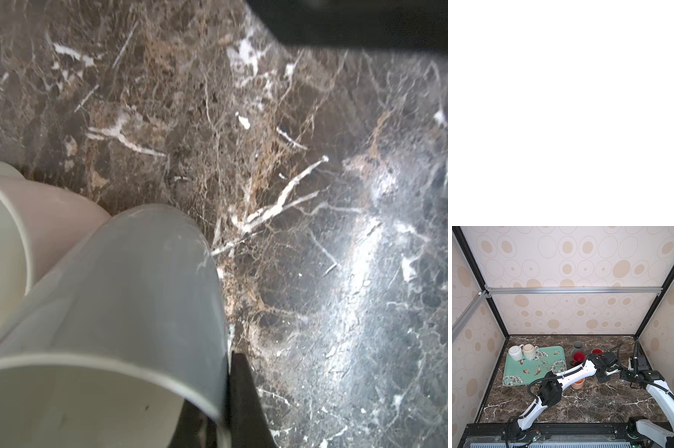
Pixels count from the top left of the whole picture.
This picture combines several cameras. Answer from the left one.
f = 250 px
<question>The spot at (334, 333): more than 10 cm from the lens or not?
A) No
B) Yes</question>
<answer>B</answer>
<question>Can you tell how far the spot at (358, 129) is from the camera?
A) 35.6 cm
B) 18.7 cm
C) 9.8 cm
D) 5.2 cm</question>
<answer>B</answer>
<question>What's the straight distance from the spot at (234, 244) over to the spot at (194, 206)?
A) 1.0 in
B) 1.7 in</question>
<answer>B</answer>
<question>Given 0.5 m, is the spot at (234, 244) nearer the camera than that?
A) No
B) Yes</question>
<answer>B</answer>
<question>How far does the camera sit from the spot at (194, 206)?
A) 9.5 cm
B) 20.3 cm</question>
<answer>B</answer>
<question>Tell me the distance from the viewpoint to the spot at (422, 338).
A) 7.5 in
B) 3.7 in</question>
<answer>A</answer>
